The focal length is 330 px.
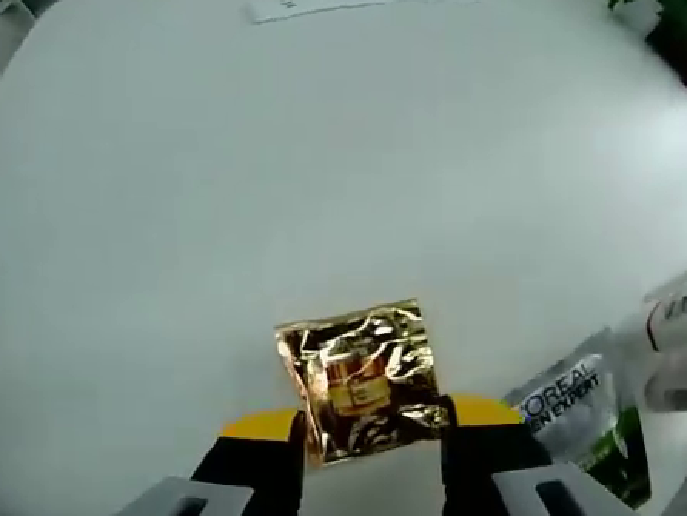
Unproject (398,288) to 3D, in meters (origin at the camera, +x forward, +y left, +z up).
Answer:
(0.164, -0.028, -0.016)

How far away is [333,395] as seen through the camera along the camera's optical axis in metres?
0.119

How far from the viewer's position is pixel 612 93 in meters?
0.252

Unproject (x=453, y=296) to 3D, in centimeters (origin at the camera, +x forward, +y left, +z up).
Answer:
(16.4, -5.8, -2.0)

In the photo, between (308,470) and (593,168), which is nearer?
(308,470)

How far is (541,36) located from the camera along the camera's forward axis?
0.902 feet

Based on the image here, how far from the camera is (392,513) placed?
0.124m

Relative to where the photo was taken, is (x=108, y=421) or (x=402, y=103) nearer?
(x=108, y=421)

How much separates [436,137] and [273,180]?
109mm

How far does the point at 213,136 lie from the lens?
19.3 centimetres

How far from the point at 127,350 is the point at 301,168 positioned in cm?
14.6

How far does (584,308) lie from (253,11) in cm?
38.5

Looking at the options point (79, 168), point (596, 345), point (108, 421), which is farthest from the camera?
point (79, 168)

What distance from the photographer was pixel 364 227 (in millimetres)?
175

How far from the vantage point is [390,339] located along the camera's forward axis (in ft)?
0.418

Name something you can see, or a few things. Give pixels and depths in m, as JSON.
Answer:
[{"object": "gold foil sachet", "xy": [362, 379], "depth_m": 0.121}, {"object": "white table", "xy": [316, 144], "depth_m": 0.193}]

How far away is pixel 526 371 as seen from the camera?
0.492 ft

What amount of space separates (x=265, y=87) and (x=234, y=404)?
0.680 ft
